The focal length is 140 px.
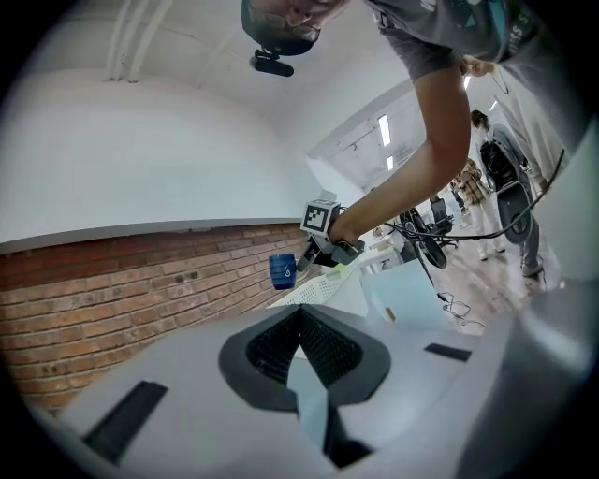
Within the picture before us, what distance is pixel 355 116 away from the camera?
3.551 ft

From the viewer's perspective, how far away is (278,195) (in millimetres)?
1109

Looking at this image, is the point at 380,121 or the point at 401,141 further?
the point at 401,141

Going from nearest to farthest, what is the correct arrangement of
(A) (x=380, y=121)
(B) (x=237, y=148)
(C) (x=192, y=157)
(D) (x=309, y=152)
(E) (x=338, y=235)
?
(E) (x=338, y=235)
(C) (x=192, y=157)
(B) (x=237, y=148)
(D) (x=309, y=152)
(A) (x=380, y=121)

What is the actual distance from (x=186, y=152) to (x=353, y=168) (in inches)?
166.13

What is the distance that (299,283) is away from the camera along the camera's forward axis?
109.8cm

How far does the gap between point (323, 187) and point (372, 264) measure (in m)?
1.174

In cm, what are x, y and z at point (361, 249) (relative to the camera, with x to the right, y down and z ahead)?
(14.1, 2.5, 31.0)

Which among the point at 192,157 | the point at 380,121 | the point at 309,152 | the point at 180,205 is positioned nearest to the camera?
the point at 180,205

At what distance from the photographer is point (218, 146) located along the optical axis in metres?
0.804

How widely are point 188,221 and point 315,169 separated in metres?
1.276

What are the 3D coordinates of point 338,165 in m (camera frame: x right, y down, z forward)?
(1.003, -1.941, 3.421)

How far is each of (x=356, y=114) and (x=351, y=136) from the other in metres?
1.917

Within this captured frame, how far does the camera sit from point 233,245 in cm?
81.2

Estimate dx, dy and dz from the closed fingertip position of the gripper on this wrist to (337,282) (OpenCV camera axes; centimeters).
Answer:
(17.3, 16.1, 55.3)

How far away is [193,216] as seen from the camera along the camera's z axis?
0.549m

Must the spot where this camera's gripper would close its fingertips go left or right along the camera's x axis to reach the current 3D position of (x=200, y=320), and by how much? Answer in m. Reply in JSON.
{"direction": "left", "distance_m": 0.472}

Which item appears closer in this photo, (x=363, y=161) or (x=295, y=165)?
(x=295, y=165)

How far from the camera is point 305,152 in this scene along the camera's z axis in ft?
4.693

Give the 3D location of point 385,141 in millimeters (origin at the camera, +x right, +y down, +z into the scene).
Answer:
(2156, -2466, 2862)

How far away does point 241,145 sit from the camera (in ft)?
3.266

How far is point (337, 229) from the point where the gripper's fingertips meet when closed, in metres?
0.221

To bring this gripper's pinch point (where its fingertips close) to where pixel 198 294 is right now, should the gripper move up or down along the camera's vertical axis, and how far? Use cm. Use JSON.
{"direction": "down", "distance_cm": 21.6}

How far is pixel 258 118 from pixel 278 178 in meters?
1.095

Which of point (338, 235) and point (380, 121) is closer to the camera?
point (338, 235)

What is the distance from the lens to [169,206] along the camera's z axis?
47.5 cm

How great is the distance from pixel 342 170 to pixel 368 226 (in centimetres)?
407.1
